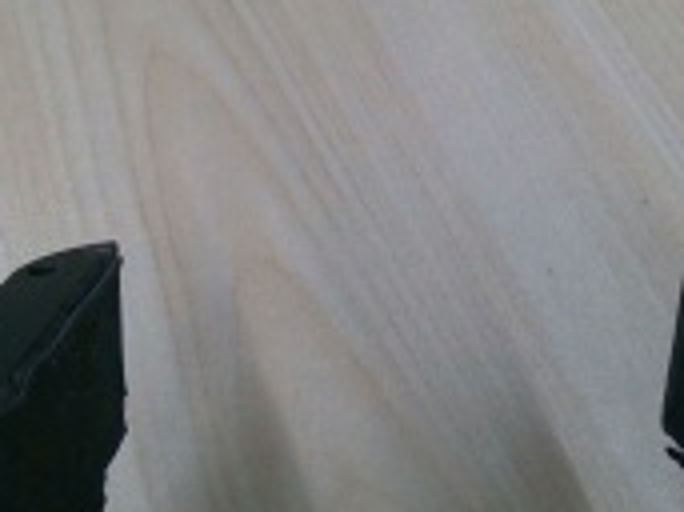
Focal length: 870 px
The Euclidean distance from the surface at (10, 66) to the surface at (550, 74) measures 95 mm.
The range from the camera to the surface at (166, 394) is 127 mm.
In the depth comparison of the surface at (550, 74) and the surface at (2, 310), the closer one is the surface at (2, 310).
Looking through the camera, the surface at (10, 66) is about 150 mm away.
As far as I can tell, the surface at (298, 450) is 124 mm from the camera.
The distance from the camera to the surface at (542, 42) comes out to 156 mm.
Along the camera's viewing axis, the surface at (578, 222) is 141 mm out.
